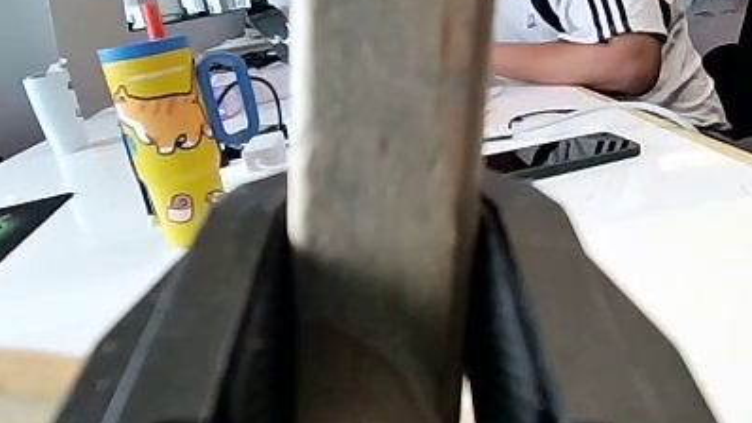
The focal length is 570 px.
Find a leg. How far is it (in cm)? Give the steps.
Location: (388, 61)
Edges: (294, 134), (480, 139)
Size in pixels = √((480 - 294)² + (139 - 134)²) = 186 px
Physical size ≈ 2.2 cm
Depth = focal length × physical size / size in pixels = 570 × 2.2 / 186 = 6.7 cm
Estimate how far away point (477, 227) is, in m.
0.071
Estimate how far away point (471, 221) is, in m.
0.069
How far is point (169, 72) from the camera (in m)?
0.551
